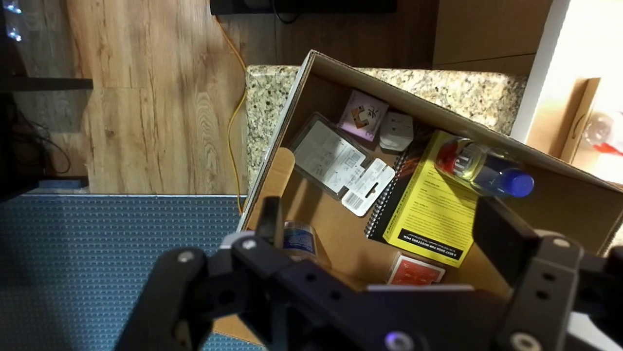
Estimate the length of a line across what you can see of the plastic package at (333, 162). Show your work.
Physical size: about 12.5 cm
Endpoints: (298, 134), (356, 180)
Apparent size = sqrt((356 - 298)^2 + (180 - 134)^2) = 74 px
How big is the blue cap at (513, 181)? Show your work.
Physical size: about 3.4 cm
Endpoints: (504, 177), (531, 190)
Apparent size = sqrt((531 - 504)^2 + (190 - 177)^2) = 30 px
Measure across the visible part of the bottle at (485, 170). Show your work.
Physical size: about 5.9 cm
Endpoints: (478, 191), (493, 149)
Apparent size = sqrt((493 - 478)^2 + (191 - 149)^2) = 45 px
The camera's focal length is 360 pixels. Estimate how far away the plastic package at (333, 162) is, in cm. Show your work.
Depth = focal length * physical size / apparent size = 360 * 12.5 / 74 = 60.8 cm
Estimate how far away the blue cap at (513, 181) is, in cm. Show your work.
Depth = focal length * physical size / apparent size = 360 * 3.4 / 30 = 40.8 cm
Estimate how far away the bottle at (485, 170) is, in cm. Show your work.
Depth = focal length * physical size / apparent size = 360 * 5.9 / 45 = 47.2 cm
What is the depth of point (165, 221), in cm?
155.2
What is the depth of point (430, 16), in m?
1.377
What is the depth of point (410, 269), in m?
0.658
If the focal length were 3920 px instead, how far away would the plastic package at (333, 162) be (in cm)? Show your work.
Depth = focal length * physical size / apparent size = 3920 * 12.5 / 74 = 662.2 cm
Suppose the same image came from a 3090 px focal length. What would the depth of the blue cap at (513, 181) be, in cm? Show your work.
Depth = focal length * physical size / apparent size = 3090 * 3.4 / 30 = 350.2 cm
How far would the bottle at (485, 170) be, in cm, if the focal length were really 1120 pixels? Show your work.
Depth = focal length * physical size / apparent size = 1120 * 5.9 / 45 = 146.8 cm
